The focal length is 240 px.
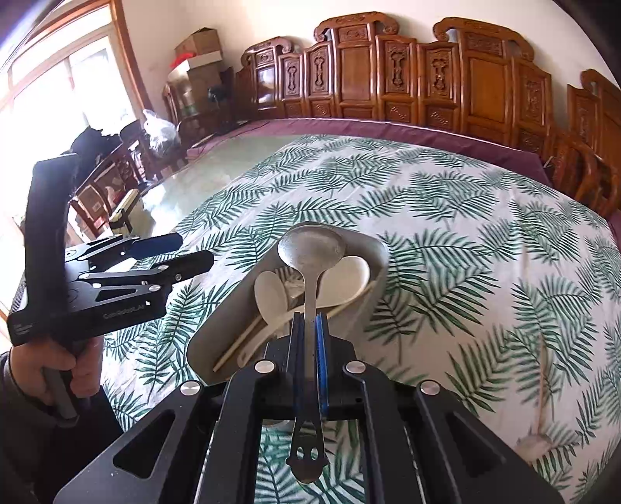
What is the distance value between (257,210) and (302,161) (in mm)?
202

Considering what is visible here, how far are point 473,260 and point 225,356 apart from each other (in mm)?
321

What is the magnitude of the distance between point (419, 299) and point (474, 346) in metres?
0.084

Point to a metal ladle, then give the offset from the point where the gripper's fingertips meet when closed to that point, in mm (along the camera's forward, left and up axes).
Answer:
[311,248], offset (14, 0, 44)

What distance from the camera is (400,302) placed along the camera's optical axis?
244mm

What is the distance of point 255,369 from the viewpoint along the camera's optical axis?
0.078m

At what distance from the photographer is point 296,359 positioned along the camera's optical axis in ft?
0.294

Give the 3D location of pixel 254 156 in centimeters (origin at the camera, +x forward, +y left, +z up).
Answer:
(64.0, 16.2, 31.0)

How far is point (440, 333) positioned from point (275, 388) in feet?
0.656

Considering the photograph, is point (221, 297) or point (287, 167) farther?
point (287, 167)

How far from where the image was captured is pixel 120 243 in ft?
0.544

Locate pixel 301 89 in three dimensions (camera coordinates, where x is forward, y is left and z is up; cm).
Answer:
(122.9, 4.8, 109.4)

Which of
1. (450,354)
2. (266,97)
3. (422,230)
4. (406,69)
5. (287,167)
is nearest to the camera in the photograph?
(450,354)

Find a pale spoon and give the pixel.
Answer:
(538, 442)

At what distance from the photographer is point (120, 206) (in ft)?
1.594

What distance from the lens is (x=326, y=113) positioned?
123.1cm

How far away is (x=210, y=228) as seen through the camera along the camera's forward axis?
41.8 cm

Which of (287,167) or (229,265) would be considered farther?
(287,167)

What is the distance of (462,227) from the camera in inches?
11.81
